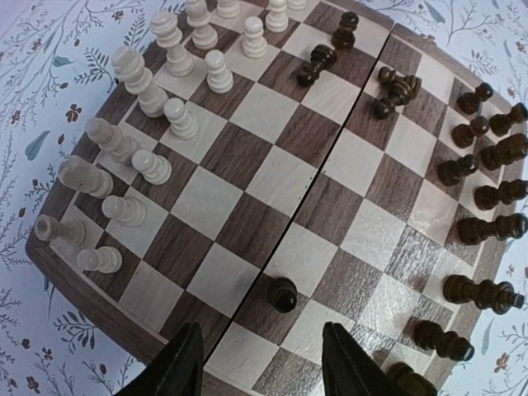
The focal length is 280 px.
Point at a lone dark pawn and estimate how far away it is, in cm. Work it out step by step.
Pixel: (282, 293)
Endpoints: (266, 294), (297, 294)
Apparent size = 297 - 266 = 31 px
Physical size ~ 1.5 cm
Distance from the camera = focal length * physical size / apparent size = 280 * 1.5 / 31 = 13.5 cm
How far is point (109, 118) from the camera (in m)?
0.159
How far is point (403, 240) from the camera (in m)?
0.143
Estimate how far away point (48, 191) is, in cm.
17.6
